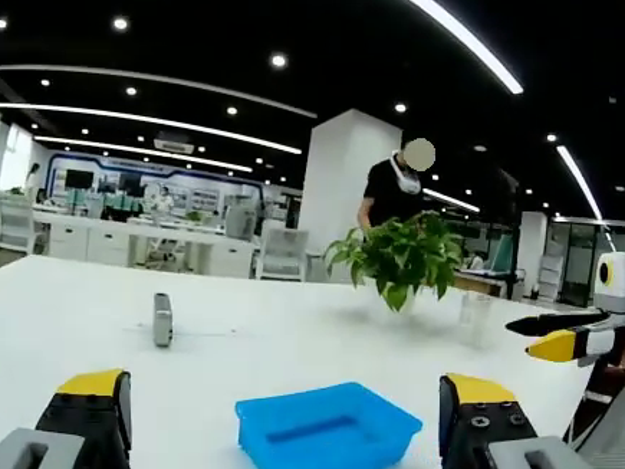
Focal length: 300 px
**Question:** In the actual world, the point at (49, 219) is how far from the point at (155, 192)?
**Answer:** The distance is about 307.7 centimetres.

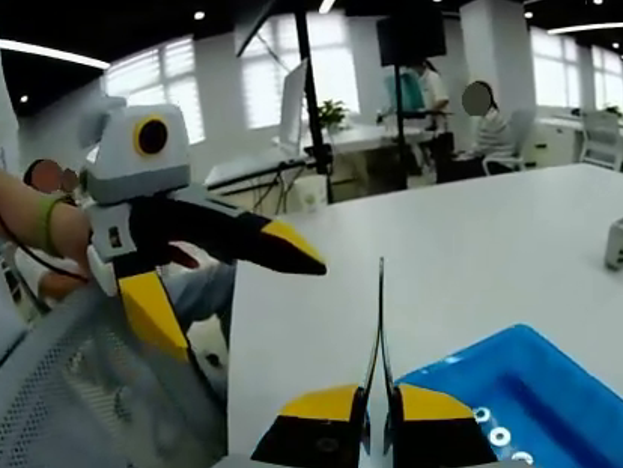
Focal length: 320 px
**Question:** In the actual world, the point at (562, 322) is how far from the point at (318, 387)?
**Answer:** The distance is about 25.6 centimetres.

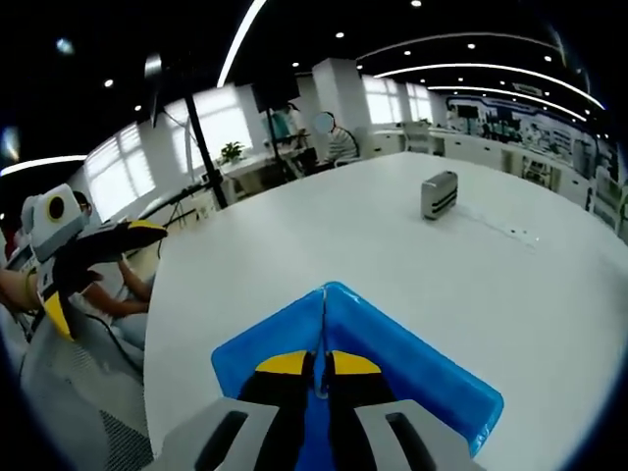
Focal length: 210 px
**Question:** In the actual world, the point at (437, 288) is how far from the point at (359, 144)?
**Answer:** The distance is about 215.5 centimetres.

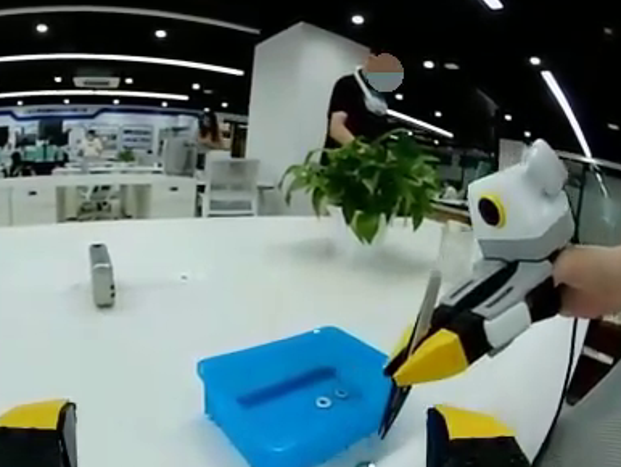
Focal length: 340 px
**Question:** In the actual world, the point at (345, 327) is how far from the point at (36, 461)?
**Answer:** The distance is about 46.0 centimetres.

